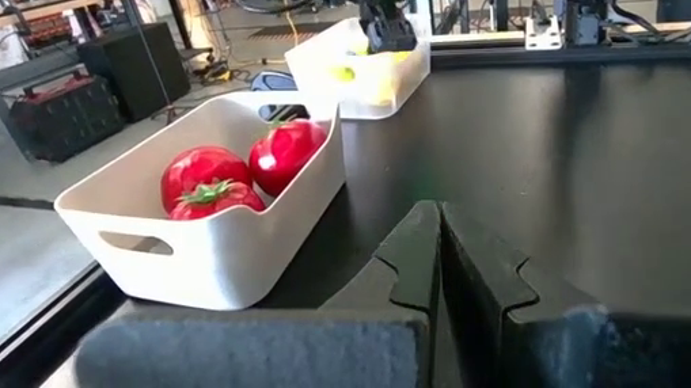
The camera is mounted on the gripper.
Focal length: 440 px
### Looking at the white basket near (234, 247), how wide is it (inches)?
7.7 inches

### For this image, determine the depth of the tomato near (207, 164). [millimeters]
342 millimeters

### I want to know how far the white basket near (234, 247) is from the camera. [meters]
0.264 meters

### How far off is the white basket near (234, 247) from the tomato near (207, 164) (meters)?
0.104 meters

